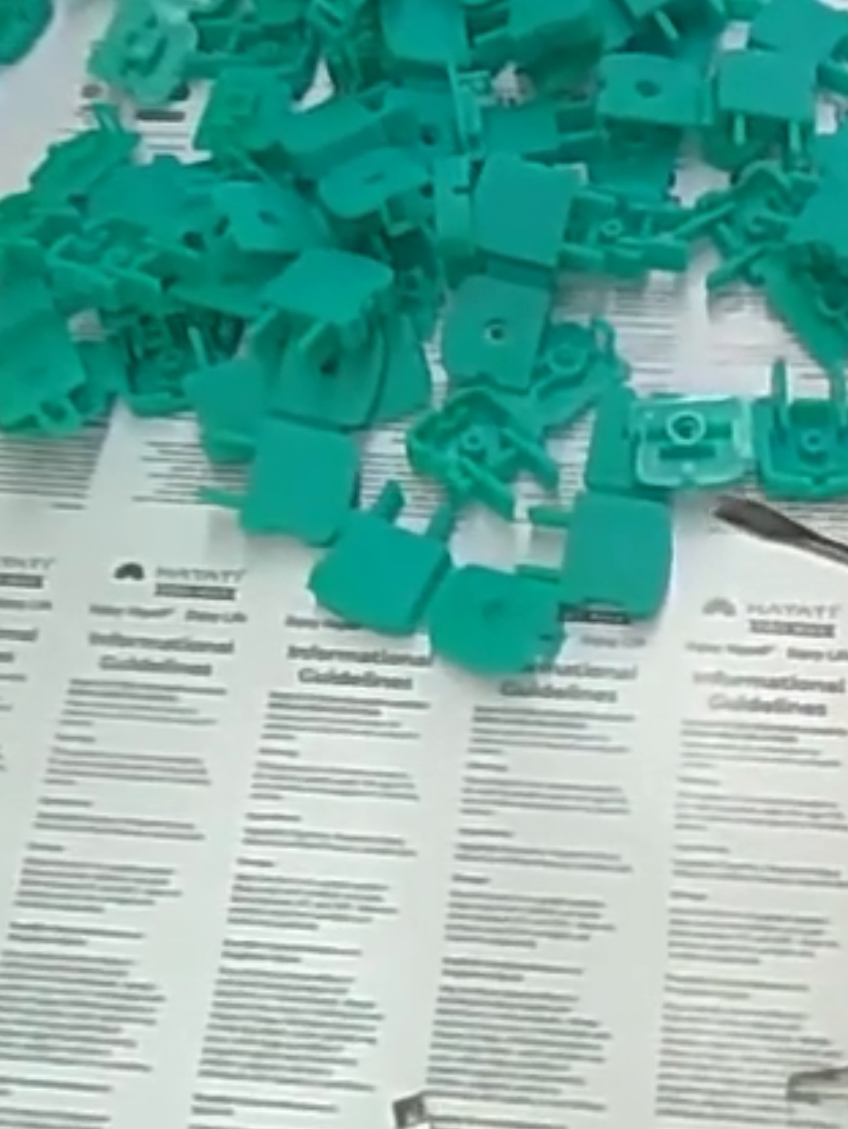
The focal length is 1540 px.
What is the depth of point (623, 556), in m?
0.265
